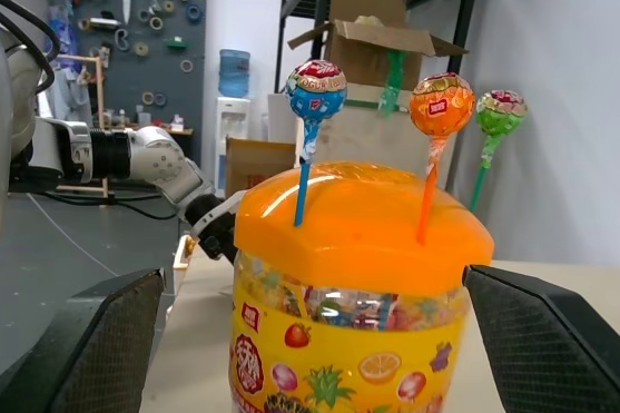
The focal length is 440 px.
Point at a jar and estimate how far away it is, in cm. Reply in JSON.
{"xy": [348, 348], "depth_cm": 21.1}
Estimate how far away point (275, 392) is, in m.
0.230
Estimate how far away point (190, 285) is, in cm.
58.9
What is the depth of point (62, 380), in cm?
5.8
